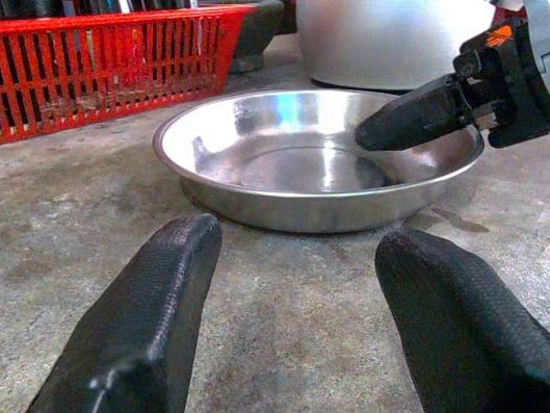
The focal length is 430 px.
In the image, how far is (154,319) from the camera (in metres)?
0.062

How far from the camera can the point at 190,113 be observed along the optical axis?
0.261 meters

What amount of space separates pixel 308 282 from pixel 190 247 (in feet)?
0.296

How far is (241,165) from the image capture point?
265 millimetres

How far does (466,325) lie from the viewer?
67mm

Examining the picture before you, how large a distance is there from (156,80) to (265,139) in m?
0.158

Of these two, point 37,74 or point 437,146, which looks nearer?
point 437,146

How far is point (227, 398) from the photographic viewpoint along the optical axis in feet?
0.393

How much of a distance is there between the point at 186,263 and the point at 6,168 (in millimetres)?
259

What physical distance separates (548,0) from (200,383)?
20.7 centimetres

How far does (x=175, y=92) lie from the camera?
0.407 meters

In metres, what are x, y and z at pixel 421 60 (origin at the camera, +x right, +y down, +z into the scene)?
(0.141, -0.140, 0.403)

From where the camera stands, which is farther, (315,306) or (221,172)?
(221,172)

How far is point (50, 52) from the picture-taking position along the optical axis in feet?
1.007

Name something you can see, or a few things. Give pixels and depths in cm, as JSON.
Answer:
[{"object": "dish", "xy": [297, 150], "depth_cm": 28.3}]

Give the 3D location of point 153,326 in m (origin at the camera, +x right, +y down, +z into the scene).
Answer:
(-0.018, 0.017, 0.061)

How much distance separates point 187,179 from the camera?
0.186 metres

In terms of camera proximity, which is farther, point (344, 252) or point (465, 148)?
point (465, 148)
